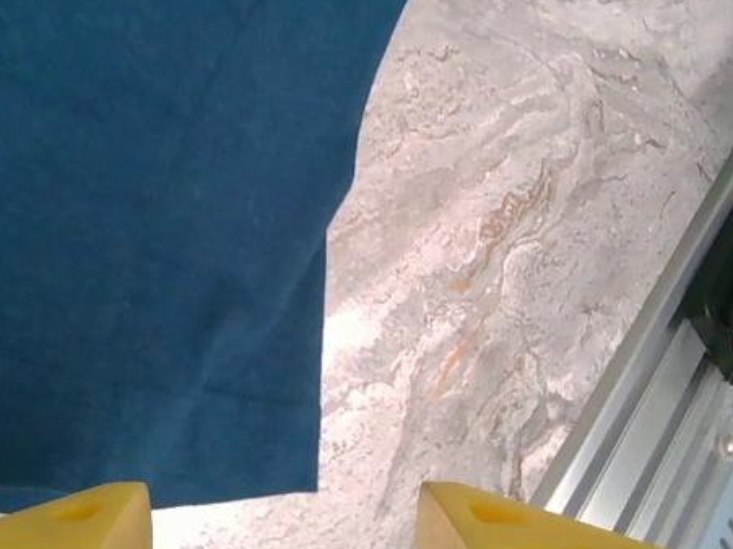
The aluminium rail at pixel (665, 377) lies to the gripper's right.
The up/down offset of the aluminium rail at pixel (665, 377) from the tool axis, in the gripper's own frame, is 9.6 centimetres down.
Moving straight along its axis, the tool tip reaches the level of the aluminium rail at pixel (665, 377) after 17.8 centimetres.
